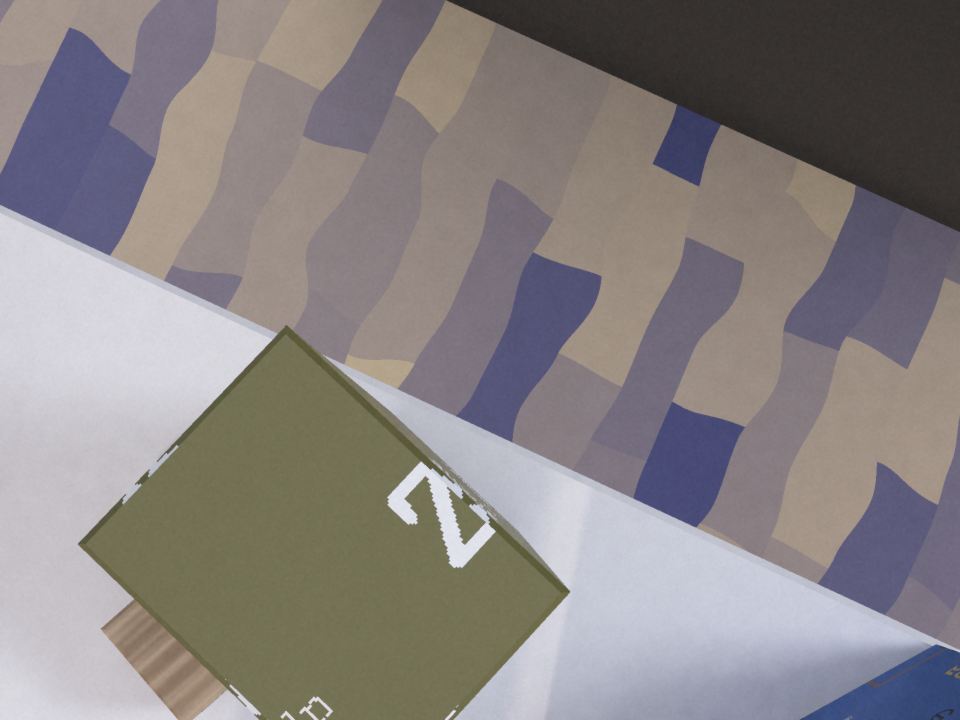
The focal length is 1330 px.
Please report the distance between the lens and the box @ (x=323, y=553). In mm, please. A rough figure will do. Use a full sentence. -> The camera is separated from the box @ (x=323, y=553) by 146 mm.
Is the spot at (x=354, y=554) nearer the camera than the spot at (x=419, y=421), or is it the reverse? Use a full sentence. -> Of the spot at (x=419, y=421) and the spot at (x=354, y=554), the one nearer the lens is the spot at (x=354, y=554).
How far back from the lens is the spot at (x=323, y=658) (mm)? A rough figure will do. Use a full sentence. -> From where the picture was taken, the spot at (x=323, y=658) is about 145 mm away.
